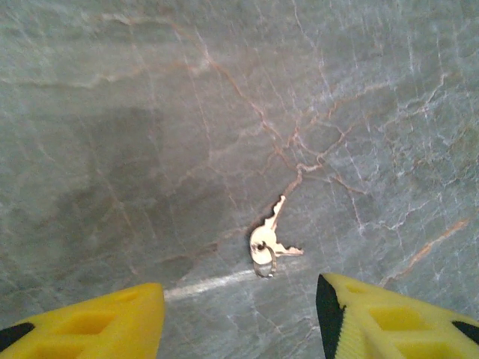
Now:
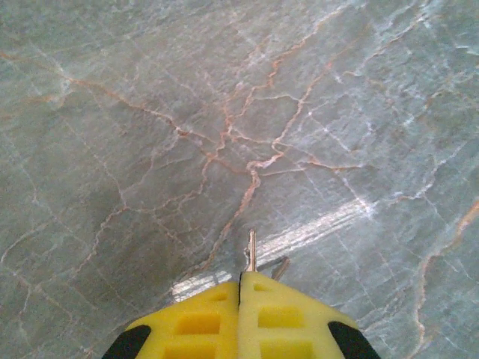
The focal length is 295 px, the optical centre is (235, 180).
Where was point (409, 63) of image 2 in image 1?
[410, 135]
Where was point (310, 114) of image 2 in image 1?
[345, 144]
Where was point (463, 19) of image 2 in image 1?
[445, 120]
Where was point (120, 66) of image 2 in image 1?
[244, 66]
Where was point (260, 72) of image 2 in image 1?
[325, 105]
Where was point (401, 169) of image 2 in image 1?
[388, 205]
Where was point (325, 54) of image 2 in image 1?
[366, 110]
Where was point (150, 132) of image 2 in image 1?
[246, 118]
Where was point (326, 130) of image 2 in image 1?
[352, 160]
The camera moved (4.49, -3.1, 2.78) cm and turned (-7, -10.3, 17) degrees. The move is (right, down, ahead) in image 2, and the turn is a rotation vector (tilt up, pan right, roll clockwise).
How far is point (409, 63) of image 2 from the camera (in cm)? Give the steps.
Match in image 1: (410, 135)
Lens distortion: small
Without the rotation = (410, 135) rotated by (7, 10.3, -17) degrees = (468, 21)
Disparity in x = 468 − 409 = 59 px
Pixels from centre = 468 − 235 = 233 px
Depth = (focal length × move right − pixels from centre × move ahead) ÷ disparity = (295 × 4.49 − 233 × 2.78) ÷ 59 = (1324.55 − 647.74) ÷ 59 = 676.81 ÷ 59 = 11.5 cm
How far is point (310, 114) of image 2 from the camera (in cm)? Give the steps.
Match in image 1: (345, 144)
Lens distortion: small
Without the rotation = (345, 144) rotated by (7, 10.3, -17) degrees = (391, 59)
Disparity in x = 391 − 310 = 81 px
Pixels from centre = 391 − 235 = 156 px
Depth = (focal length × move right − pixels from centre × move ahead) ÷ disparity = (295 × 4.49 − 156 × 2.78) ÷ 81 = (1324.55 − 433.68) ÷ 81 = 890.87 ÷ 81 = 11.0 cm
